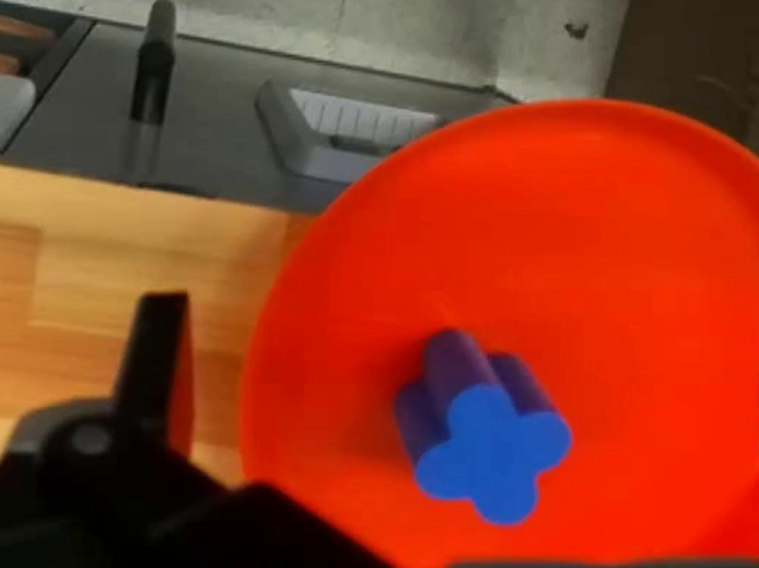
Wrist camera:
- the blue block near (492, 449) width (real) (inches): 2.0
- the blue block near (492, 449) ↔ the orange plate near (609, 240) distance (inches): 3.0
